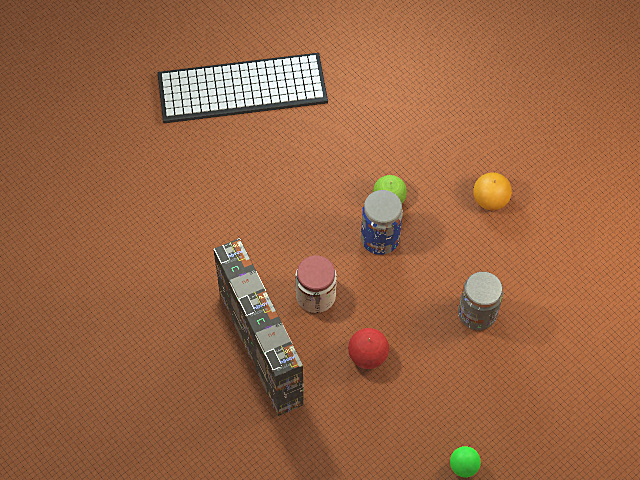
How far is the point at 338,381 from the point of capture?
2535mm

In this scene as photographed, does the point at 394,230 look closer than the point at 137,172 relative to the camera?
Yes

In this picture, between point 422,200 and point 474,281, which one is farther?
point 422,200

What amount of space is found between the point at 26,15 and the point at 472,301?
1.226 m

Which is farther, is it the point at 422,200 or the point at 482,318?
the point at 422,200

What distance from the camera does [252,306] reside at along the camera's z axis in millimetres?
2393

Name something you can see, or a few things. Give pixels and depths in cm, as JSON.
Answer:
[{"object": "keyboard", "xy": [241, 87], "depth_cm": 284.2}, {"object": "box", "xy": [259, 327], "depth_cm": 237.3}]

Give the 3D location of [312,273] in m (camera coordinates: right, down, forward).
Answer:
(-0.014, 0.065, 2.527)

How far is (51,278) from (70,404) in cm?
27.7

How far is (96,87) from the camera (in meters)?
2.860

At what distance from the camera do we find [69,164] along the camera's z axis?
2766mm

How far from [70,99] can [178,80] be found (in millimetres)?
238

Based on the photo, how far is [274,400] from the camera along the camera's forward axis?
2460mm

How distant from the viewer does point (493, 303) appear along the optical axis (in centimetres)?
249.3

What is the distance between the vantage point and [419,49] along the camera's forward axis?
2.914m

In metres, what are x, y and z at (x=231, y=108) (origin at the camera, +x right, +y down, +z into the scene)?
(-0.190, -0.283, 2.819)

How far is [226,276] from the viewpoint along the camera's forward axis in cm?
242.6

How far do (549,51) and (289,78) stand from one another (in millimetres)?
584
